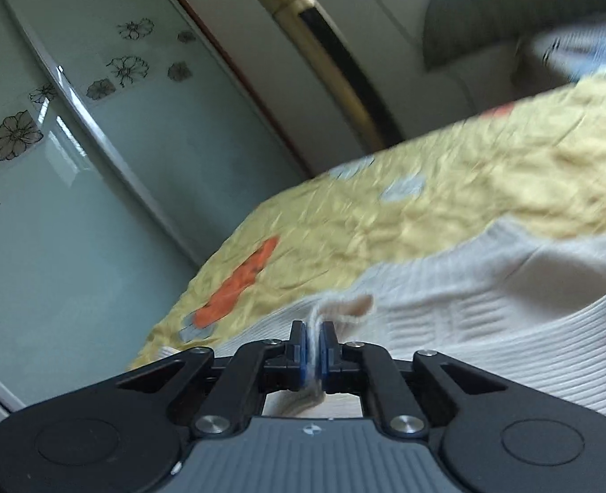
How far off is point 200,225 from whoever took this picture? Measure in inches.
Around 41.9 in.
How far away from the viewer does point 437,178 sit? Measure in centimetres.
Around 40.1 cm.
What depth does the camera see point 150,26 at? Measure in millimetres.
Around 1038 mm.
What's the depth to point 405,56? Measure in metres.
Around 1.054 m.
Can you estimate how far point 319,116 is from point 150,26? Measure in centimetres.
Around 86.2 cm.
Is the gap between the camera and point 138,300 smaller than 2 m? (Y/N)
Y.
